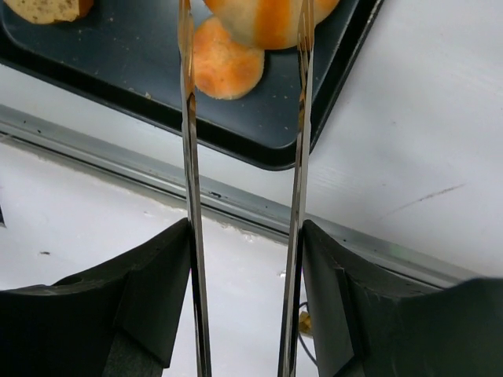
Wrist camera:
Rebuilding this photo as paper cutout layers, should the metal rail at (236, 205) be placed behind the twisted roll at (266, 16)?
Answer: yes
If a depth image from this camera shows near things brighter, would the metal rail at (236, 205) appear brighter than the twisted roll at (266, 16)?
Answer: no
